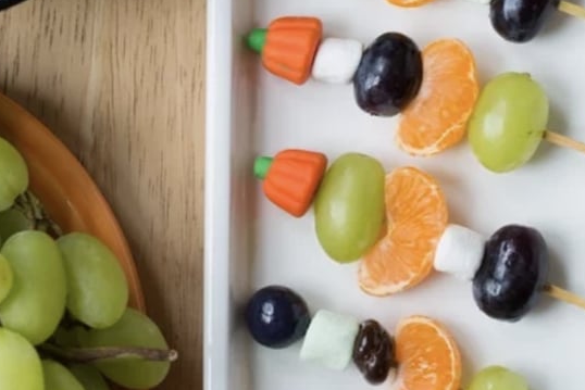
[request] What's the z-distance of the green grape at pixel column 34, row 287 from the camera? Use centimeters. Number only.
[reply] 58
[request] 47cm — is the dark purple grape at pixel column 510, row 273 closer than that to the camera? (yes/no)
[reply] no
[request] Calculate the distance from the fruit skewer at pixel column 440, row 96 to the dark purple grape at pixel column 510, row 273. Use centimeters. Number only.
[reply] 5
